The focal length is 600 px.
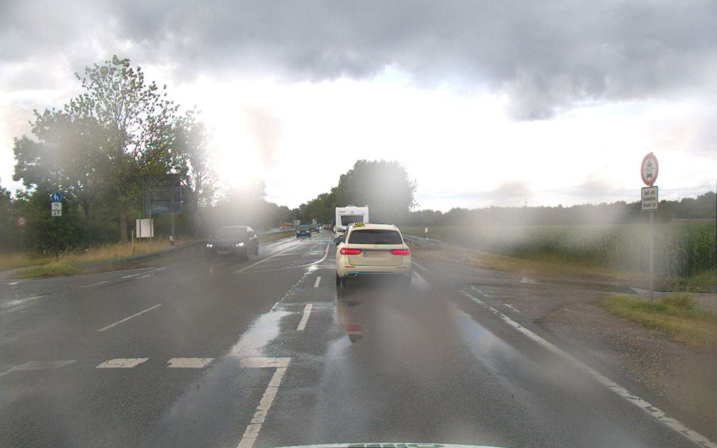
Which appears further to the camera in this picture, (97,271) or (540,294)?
(97,271)

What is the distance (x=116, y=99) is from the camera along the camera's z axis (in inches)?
1558

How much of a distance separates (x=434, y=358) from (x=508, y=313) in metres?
3.52

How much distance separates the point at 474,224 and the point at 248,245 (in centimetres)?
3891

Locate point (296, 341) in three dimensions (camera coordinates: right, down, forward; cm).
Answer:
(-88, 149, 783)

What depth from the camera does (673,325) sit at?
9417 mm

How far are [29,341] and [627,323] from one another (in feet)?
29.6

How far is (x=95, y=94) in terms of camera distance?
38.7 metres

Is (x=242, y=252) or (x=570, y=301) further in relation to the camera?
(x=242, y=252)

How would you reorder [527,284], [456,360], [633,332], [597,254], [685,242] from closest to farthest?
[456,360]
[633,332]
[527,284]
[685,242]
[597,254]

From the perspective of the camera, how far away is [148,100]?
39.4 meters

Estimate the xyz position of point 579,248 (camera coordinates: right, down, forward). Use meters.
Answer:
(9.82, 1.22, 27.59)

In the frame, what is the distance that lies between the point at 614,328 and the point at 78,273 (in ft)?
61.0

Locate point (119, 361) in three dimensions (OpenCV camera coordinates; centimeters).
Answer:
(-271, 149, 666)

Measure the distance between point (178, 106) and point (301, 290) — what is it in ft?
100

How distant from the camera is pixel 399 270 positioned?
13715 millimetres

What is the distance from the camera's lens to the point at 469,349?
7.42 metres

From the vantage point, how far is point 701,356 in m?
7.53

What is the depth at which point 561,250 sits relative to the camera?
2970 centimetres

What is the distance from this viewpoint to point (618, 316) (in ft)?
34.8

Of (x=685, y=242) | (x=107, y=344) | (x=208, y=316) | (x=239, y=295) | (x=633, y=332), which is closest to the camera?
(x=107, y=344)

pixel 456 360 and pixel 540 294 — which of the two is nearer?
pixel 456 360

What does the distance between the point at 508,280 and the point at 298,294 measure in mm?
6867
